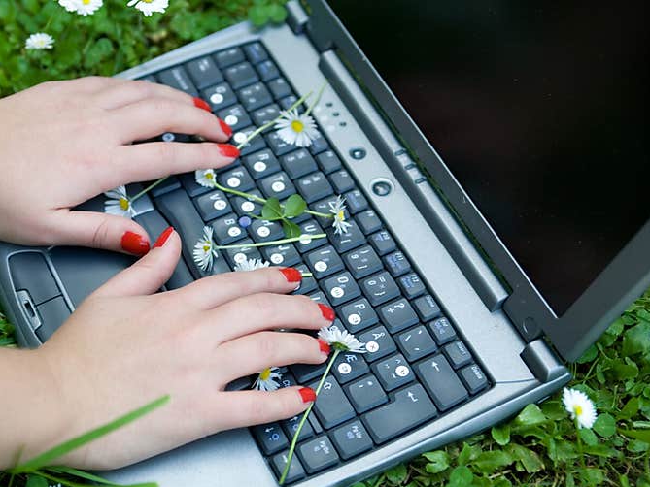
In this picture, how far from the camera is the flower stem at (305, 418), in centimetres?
About 75 centimetres
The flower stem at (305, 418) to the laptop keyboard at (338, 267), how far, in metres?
About 0.10 metres
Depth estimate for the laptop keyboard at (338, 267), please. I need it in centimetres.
About 79 centimetres
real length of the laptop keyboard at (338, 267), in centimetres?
About 27 centimetres
